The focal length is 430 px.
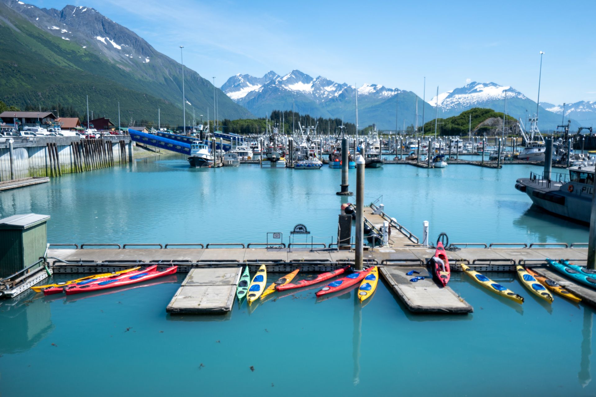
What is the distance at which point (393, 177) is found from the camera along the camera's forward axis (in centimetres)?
7300

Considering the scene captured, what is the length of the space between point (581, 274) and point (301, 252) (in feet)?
39.9

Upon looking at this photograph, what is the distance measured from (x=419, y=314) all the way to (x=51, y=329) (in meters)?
13.4

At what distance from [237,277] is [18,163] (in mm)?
50049

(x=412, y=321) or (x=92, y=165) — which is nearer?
(x=412, y=321)

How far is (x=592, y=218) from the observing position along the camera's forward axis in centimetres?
1795

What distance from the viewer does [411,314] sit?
16.2 m

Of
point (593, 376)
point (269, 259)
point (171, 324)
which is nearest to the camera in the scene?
point (593, 376)

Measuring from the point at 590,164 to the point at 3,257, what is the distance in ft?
152

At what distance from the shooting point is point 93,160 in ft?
261

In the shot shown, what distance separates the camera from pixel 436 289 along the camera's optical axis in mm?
17250

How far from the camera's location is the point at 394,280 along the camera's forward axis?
18141 millimetres

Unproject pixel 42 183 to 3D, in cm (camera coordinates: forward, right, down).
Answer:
(5647, -3343, -197)

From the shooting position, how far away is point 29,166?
5872 cm

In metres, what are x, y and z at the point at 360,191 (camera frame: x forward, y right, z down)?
(18.03, 2.62, -0.29)

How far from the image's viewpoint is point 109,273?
63.2 feet

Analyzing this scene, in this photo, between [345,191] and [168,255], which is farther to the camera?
[345,191]

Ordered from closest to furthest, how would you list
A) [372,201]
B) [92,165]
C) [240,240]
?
[240,240], [372,201], [92,165]

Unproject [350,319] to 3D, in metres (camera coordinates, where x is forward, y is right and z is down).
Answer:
(16.52, 2.00, 4.63)

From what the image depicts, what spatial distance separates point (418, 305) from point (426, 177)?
60551mm

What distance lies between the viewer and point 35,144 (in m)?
59.0

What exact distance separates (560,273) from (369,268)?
26.8 feet

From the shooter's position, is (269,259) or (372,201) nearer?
(269,259)
